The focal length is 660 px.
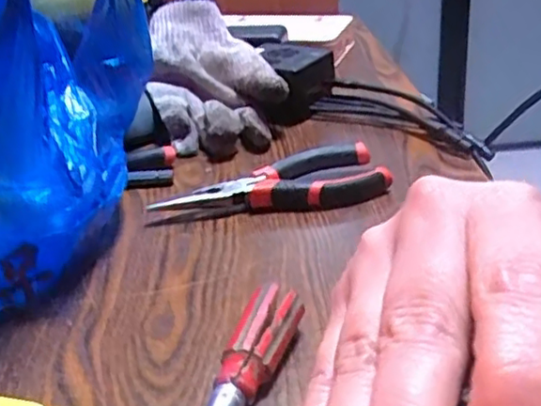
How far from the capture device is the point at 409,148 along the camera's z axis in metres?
0.51

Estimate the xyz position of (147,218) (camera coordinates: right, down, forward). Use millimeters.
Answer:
(-82, 10, 438)

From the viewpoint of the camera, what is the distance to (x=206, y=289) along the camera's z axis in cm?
36.4

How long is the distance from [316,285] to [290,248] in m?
0.04

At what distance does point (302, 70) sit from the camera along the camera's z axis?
0.55 meters

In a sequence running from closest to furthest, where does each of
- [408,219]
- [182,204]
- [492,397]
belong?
[492,397] < [408,219] < [182,204]

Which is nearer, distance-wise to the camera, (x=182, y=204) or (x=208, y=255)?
(x=208, y=255)

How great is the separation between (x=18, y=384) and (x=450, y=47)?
172.0cm

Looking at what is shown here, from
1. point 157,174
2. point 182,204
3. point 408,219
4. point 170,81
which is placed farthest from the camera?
point 170,81

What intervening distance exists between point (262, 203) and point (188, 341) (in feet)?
0.45

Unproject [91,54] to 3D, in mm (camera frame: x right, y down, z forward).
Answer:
(-126, -104, 461)

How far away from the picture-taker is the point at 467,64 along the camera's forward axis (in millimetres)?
1826

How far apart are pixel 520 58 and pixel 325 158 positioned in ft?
5.57

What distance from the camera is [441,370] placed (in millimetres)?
128

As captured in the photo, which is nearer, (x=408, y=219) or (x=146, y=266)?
(x=408, y=219)

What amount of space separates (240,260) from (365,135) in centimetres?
20.6

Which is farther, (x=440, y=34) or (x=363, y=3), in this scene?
(x=440, y=34)

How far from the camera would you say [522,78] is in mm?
1928

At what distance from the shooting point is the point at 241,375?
0.28 m

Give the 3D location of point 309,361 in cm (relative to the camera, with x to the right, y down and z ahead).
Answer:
(1.8, 7.3, 30.6)

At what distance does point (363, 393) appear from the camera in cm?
13.8

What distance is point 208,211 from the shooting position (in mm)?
435

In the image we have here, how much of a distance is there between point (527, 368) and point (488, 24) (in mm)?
1925
